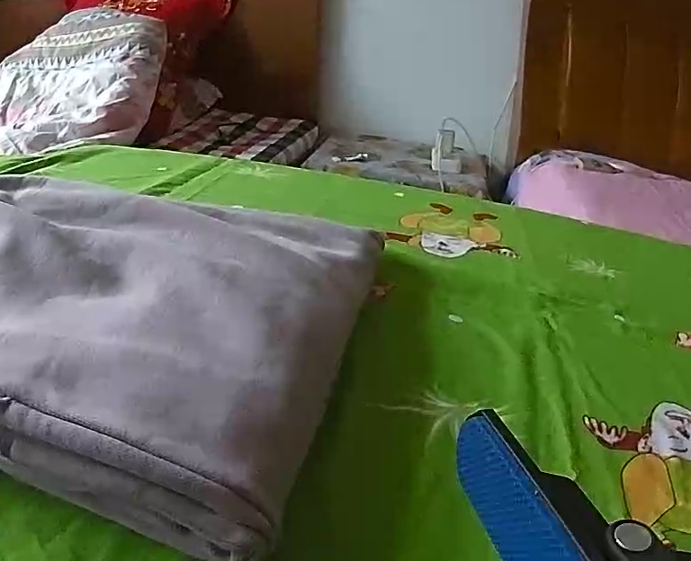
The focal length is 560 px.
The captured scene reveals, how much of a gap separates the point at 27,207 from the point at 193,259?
0.13 metres

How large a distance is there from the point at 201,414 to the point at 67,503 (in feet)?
0.23

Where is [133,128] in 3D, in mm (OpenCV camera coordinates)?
(-499, -369, 1231)

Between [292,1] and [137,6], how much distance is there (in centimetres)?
47.7

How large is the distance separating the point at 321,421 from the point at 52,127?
113.9 cm

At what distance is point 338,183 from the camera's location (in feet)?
2.02

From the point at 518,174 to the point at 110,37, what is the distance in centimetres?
115.0

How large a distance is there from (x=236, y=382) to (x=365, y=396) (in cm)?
9.3

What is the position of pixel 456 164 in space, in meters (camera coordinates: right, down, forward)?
(0.296, -0.294, 1.412)

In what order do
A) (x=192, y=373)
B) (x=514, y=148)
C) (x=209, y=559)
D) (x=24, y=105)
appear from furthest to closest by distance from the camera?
(x=514, y=148), (x=24, y=105), (x=192, y=373), (x=209, y=559)

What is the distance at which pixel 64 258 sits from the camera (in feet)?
0.94

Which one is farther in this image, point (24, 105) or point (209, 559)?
point (24, 105)

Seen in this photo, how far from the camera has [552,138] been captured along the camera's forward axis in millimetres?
1438

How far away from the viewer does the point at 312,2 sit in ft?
5.01

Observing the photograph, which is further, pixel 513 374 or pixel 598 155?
pixel 598 155

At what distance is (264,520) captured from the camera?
183 millimetres

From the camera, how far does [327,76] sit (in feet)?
5.39

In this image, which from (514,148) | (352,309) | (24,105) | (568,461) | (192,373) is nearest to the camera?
(192,373)

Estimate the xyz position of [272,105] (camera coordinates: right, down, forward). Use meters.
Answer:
(-0.219, -0.552, 1.688)

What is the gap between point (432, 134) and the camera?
1.66 meters

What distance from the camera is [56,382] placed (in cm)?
20.1

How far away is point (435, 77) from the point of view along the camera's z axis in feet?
5.20

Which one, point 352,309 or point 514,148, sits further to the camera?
point 514,148
